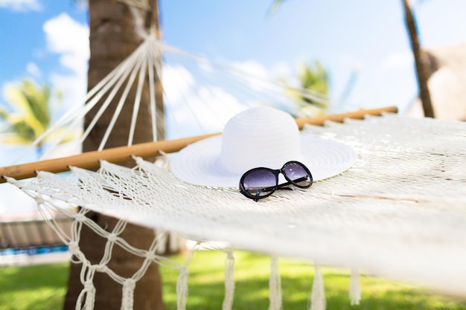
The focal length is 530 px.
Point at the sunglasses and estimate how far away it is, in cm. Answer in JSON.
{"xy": [270, 180], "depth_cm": 98.7}
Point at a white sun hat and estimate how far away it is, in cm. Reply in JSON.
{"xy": [257, 151], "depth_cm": 107.5}
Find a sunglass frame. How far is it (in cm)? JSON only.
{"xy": [276, 176], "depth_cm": 98.7}
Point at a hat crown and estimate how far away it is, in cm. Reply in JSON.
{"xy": [259, 140], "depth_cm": 107.5}
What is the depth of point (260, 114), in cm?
110.7
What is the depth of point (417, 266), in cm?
62.6
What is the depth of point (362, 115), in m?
1.535
